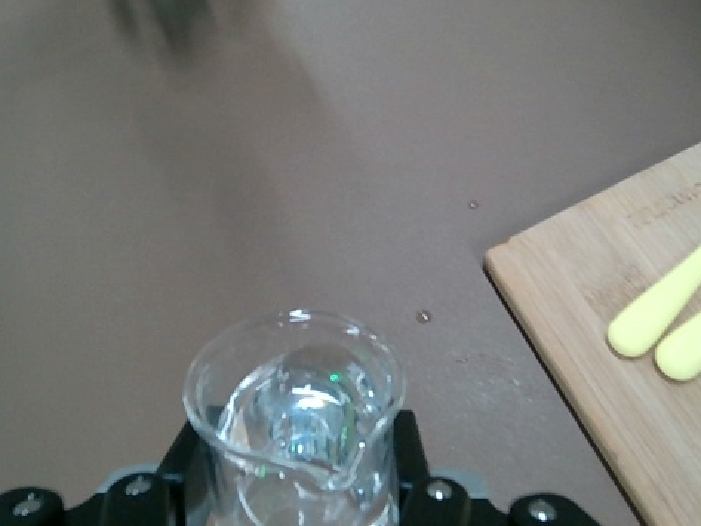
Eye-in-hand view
pixel 492,273 or pixel 368,169 nearer camera: Pixel 492,273.
distance from camera to pixel 95,337: 14.9 inches.
direct distance pixel 590,49–pixel 492,273: 7.7 inches.
depth of pixel 636,145: 14.7 inches.
camera-to-pixel 590,49 distance: 16.1 inches.
pixel 464,110 depth value: 15.9 inches.
viewer distance to pixel 36,273: 16.0 inches.
